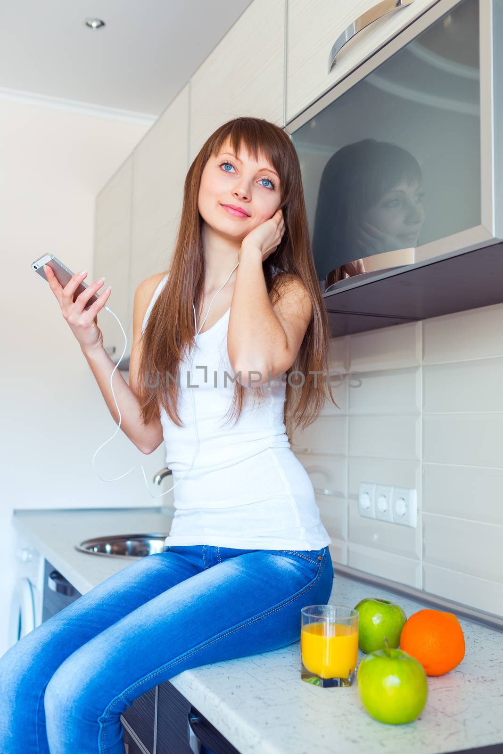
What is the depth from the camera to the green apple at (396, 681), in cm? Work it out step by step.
Opposite edges: (392, 648), (392, 725)
Actual size parallel to the image plane ≈ 7.8 cm
Apparent size = 725 - 648 = 77 px
Focal length ≈ 680 px
Depth = focal length × actual size / apparent size = 680 × 7.8 / 77 = 68.9 cm
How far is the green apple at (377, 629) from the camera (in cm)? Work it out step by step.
Opposite edges: (372, 597), (371, 652)
Actual size parallel to the image plane ≈ 7.4 cm
Apparent size = √((372 - 371)² + (652 - 597)²) = 55 px
Depth = focal length × actual size / apparent size = 680 × 7.4 / 55 = 91.5 cm
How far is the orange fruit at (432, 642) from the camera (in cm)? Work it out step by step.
Opposite edges: (432, 609), (432, 676)
Actual size parallel to the image plane ≈ 8.5 cm
Apparent size = 676 - 609 = 67 px
Depth = focal length × actual size / apparent size = 680 × 8.5 / 67 = 86.3 cm
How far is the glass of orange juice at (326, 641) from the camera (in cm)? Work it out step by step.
Opposite edges: (329, 605), (329, 687)
Actual size parallel to the image plane ≈ 9.8 cm
Apparent size = 687 - 605 = 82 px
Depth = focal length × actual size / apparent size = 680 × 9.8 / 82 = 81.3 cm
